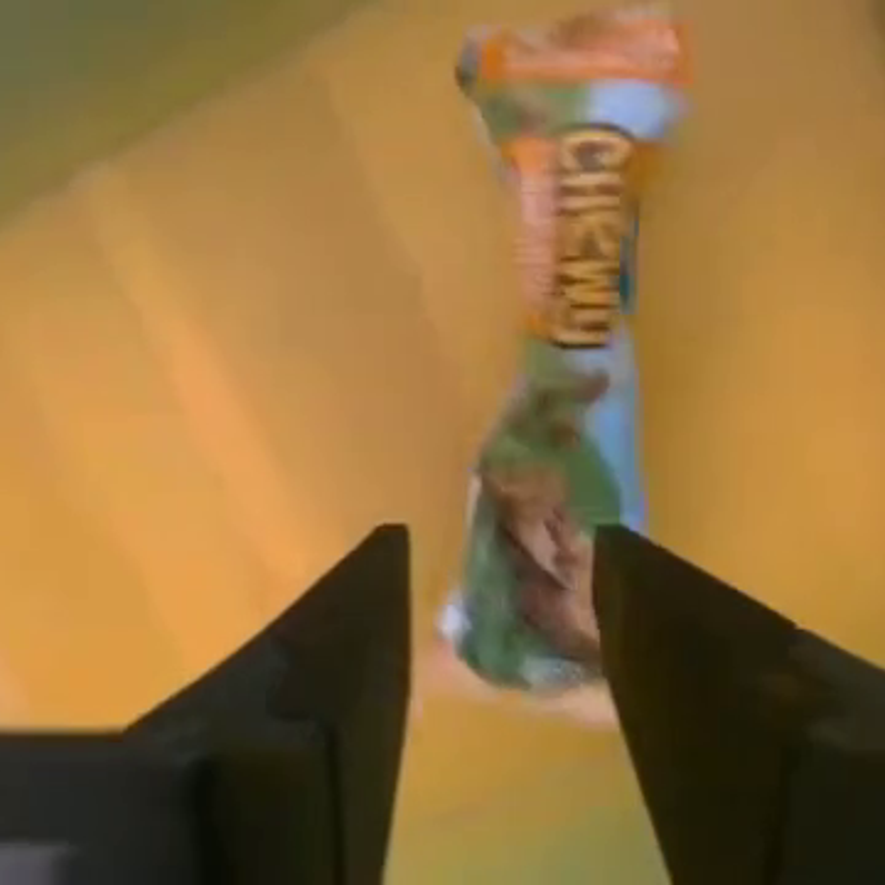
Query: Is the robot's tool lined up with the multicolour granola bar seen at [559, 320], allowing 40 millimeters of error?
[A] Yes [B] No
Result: A
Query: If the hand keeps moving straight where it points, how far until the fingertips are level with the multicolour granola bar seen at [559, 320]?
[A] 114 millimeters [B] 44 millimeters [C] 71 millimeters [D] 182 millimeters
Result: B
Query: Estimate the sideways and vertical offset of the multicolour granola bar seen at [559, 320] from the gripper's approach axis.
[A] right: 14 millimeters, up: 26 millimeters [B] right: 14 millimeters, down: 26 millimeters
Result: A
